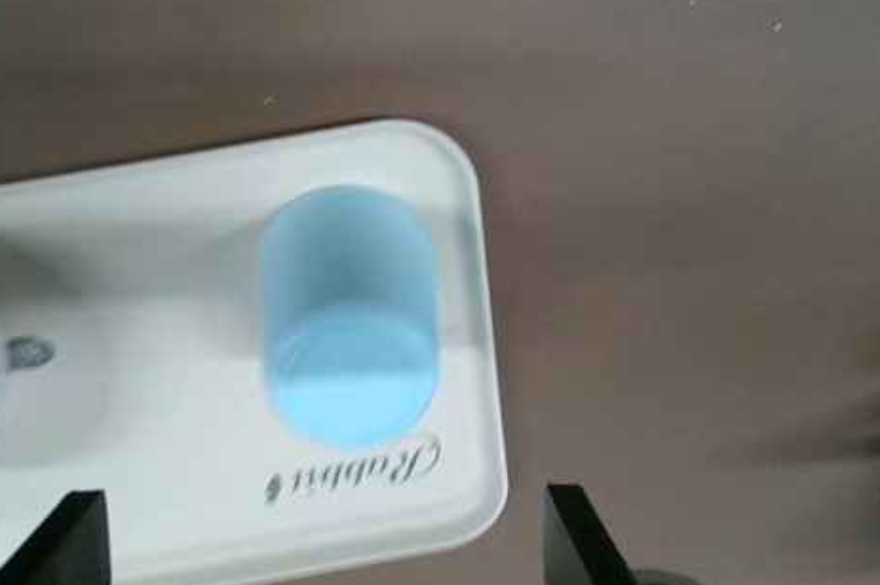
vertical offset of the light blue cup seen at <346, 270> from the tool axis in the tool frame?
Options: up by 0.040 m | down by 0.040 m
up by 0.040 m
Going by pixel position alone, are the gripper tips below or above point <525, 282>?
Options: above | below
below
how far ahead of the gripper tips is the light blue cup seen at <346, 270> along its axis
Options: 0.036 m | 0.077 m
0.077 m
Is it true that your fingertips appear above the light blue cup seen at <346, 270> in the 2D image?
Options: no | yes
no
